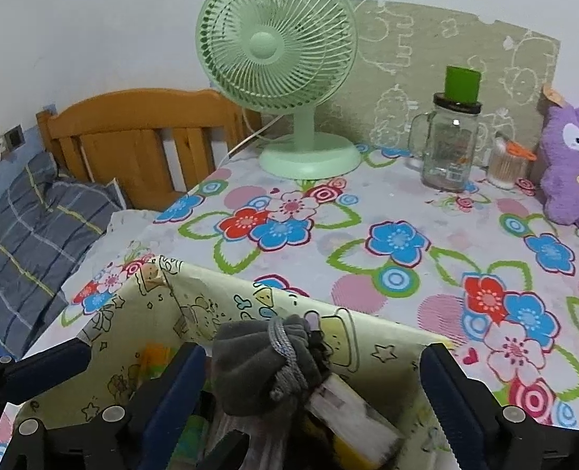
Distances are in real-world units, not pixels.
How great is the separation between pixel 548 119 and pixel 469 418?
575 mm

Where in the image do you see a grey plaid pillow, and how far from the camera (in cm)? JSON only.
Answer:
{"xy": [36, 243], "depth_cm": 72.0}

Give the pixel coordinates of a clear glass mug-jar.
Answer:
(450,153)

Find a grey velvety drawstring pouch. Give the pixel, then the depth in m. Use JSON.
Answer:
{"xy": [252, 375], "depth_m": 0.143}

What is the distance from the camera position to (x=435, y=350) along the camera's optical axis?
98mm

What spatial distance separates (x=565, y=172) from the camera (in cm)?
35.9

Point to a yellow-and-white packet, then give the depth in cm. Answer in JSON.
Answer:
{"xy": [358, 428], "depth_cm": 12.8}

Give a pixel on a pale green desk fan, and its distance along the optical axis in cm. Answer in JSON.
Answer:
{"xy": [278, 42], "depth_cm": 34.3}

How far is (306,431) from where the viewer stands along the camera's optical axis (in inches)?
5.65

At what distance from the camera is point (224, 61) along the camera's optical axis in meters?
0.386

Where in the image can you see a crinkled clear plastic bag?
(263, 459)

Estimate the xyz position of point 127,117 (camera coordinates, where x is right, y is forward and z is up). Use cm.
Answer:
(-44.0, 76.3, 32.3)

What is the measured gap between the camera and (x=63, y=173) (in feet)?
3.275

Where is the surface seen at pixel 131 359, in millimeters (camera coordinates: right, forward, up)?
(-109, 191, -82)

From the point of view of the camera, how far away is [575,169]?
0.346 meters

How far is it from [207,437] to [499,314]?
27.8 cm

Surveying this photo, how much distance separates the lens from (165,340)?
0.218m

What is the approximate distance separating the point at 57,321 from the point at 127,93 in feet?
2.136

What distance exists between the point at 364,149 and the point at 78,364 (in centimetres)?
56.3

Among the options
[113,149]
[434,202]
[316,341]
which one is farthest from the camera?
[113,149]

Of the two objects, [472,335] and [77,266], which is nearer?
[472,335]

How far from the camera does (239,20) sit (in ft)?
1.109
